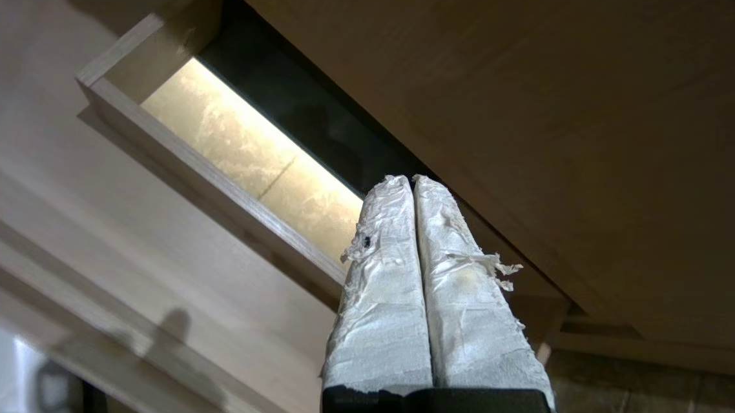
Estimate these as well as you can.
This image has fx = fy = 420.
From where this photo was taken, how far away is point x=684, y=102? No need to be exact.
10in
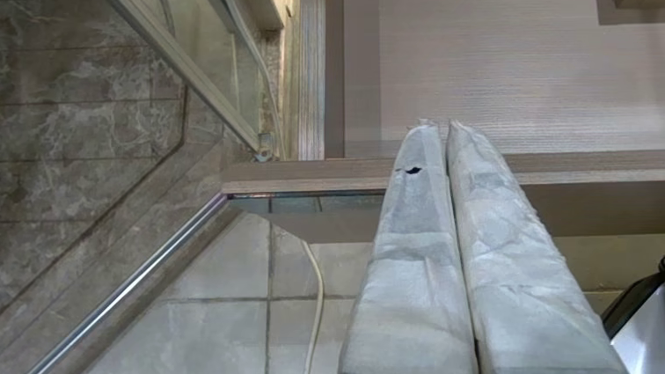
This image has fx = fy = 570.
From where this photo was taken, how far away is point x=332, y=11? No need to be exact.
16in
